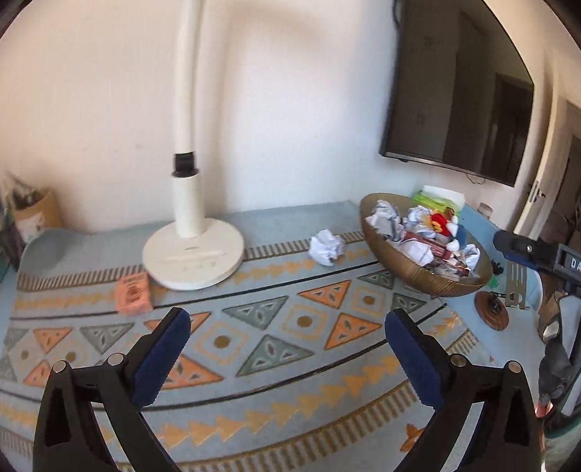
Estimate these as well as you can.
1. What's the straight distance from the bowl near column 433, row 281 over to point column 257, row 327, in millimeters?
Somewhere around 222 millimeters.
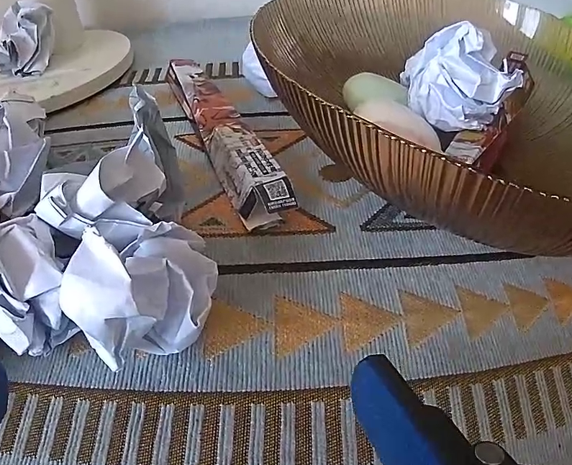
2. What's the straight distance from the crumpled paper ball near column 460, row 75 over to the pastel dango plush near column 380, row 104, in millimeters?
Somewhere around 47 millimeters.
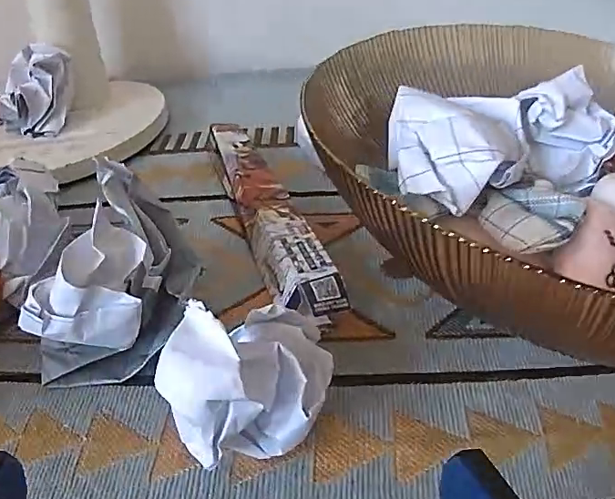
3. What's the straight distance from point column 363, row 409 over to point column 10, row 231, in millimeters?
Somewhere around 158 millimeters.
